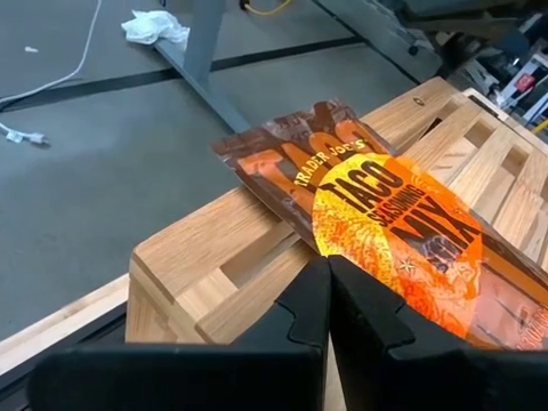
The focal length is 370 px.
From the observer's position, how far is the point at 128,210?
3.852 feet

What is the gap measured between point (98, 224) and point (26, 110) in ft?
1.760

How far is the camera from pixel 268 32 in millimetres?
2268

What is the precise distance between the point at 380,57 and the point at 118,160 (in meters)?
2.080

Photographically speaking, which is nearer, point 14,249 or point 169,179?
point 14,249

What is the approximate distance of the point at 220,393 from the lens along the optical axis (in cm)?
3.5

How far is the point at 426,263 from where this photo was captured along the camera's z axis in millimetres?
129

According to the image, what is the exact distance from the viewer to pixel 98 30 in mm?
1698

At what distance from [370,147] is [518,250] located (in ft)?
0.274

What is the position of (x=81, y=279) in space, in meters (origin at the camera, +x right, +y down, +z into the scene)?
(-0.513, 0.197, 0.993)

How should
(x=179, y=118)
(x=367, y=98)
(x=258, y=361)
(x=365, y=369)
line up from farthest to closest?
1. (x=367, y=98)
2. (x=179, y=118)
3. (x=365, y=369)
4. (x=258, y=361)

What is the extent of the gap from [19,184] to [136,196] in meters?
0.325

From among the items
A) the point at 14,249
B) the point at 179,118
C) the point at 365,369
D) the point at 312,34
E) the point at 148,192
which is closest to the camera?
the point at 365,369

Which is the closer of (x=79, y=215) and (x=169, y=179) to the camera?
(x=79, y=215)

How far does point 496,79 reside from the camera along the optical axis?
276.4 centimetres

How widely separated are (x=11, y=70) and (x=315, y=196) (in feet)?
5.410

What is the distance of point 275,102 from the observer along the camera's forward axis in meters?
1.808

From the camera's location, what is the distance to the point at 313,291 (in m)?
0.078

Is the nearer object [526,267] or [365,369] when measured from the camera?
[365,369]

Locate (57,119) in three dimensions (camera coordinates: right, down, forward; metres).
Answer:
(-0.754, -0.301, 1.304)

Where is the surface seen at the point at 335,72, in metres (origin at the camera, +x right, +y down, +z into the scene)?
(0.370, -0.802, 2.229)

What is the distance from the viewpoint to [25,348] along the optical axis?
215 mm

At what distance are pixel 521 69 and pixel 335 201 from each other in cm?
317.3
